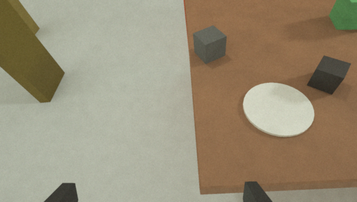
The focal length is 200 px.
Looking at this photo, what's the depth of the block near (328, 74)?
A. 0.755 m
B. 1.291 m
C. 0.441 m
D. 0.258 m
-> D.
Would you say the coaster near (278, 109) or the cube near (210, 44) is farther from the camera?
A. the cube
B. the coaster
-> A.
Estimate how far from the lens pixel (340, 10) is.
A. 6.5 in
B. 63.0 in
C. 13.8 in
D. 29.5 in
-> C.
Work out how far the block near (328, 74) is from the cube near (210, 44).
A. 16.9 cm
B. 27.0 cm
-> A.
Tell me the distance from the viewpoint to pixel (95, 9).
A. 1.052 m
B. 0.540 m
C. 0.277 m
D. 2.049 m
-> D.
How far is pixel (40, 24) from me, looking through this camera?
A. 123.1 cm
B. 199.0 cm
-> B.
